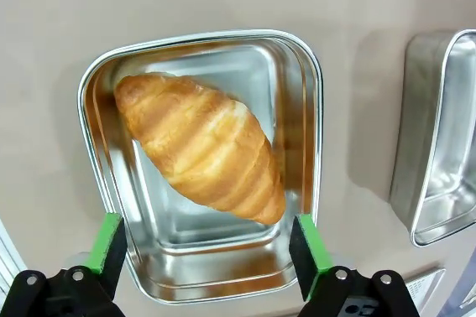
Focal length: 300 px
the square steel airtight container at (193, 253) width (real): 12.6 cm
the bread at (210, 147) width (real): 6.5 cm
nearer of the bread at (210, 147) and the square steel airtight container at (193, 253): the bread
